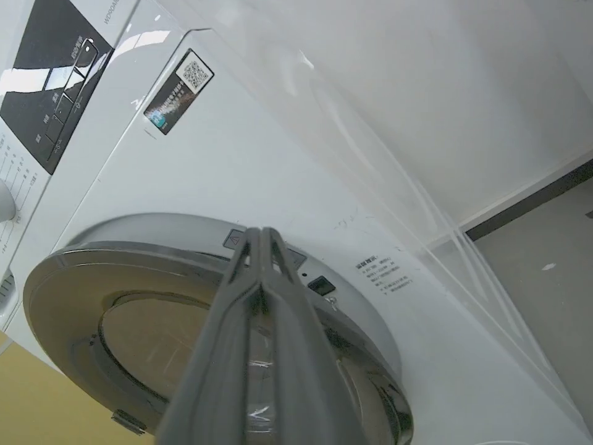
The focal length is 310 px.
machine (x, y): (233,154)
door position in the image: (65,277)
pixel (82,55) depth value: 0.22 m
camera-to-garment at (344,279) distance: Garment not found
